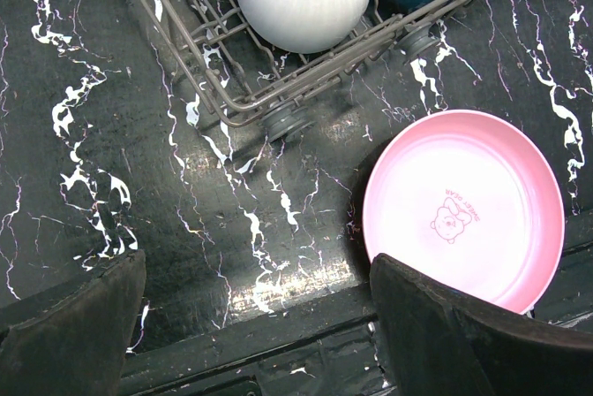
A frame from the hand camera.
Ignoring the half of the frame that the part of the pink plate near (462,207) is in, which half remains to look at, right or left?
left
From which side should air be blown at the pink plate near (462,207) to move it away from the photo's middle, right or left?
left
